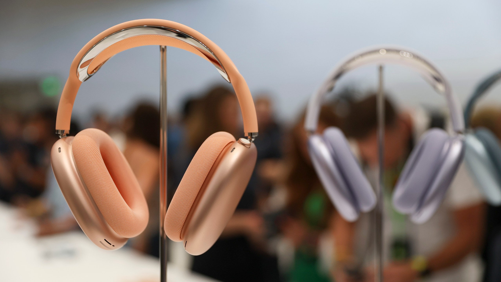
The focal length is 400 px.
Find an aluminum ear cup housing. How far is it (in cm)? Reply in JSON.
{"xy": [217, 196], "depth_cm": 30.8}
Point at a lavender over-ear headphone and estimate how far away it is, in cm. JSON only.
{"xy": [420, 161], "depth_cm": 42.2}
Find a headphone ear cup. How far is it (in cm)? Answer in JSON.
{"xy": [194, 182], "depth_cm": 31.6}
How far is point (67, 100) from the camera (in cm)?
35.3
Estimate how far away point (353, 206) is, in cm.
43.7
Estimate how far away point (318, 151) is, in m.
0.433
